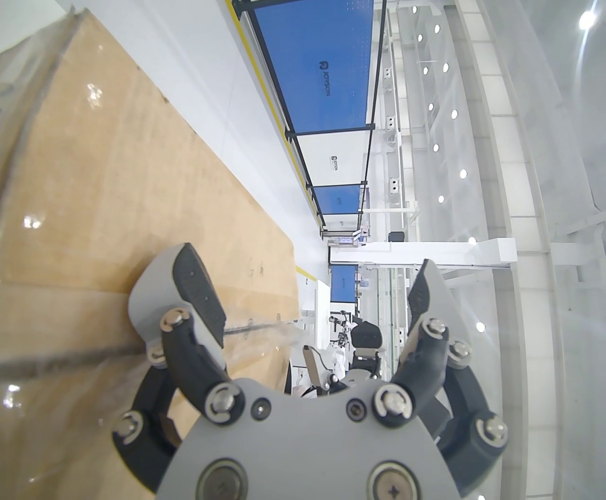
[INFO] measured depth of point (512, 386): 6.92 m
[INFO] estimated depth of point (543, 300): 6.55 m
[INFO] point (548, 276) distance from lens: 6.63 m
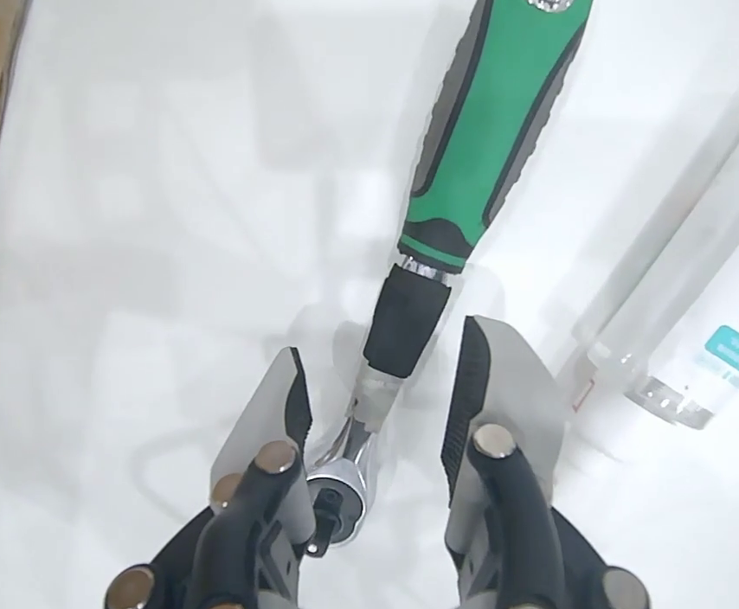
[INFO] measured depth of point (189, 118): 0.14 m
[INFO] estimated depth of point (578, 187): 0.13 m
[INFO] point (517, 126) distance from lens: 0.10 m
